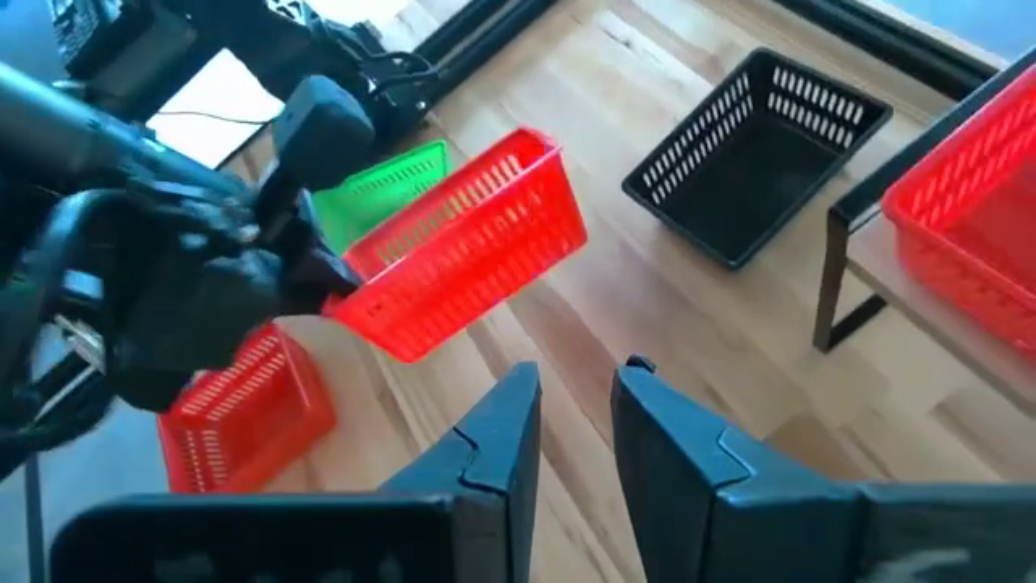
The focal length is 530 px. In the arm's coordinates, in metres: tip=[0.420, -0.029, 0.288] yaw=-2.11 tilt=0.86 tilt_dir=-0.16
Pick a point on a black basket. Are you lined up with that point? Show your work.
Black basket: pixel (774, 130)
Going straight down, the gripper lands at: (711, 486)
Gap right in the image: about 0.089 m
Gap up in the image: about 0.276 m
Image right, in the arm's axes = (cos(yaw), sin(yaw)) = (cos(-2.11), sin(-2.11)) = (-0.513, -0.858)
Image up, in the arm's axes = (-sin(yaw), cos(yaw)) = (0.858, -0.513)
Move = gap right * image right + gap up * image up = 0.089 * (-0.513, -0.858) + 0.276 * (0.858, -0.513) = (0.191, -0.218) m
Goal = tip + move = (0.420, -0.029) + (0.191, -0.218) = (0.611, -0.247) m
Length of the move = sqrt(0.191^2 + (-0.218)^2) = 0.290 m
Lined up (within 0.02 m)? 0.290 >= 0.02, so no
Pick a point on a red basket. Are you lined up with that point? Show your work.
Red basket: pixel (491, 227)
Going straight down, the gripper lands at: (711, 486)
Gap right in the image: about -0.079 m
Gap up in the image: about 0.118 m
Image right, in the arm's axes = (cos(yaw), sin(yaw)) = (cos(-2.11), sin(-2.11)) = (-0.513, -0.858)
Image up, in the arm's axes = (-sin(yaw), cos(yaw)) = (0.858, -0.513)
Move = gap right * image right + gap up * image up = -0.079 * (-0.513, -0.858) + 0.118 * (0.858, -0.513) = (0.142, 0.007) m
Goal = tip + move = (0.420, -0.029) + (0.142, 0.007) = (0.562, -0.022) m
Length of the move = sqrt(0.142^2 + 0.007^2) = 0.142 m
Lined up (within 0.02 m)? 0.142 >= 0.02, so no
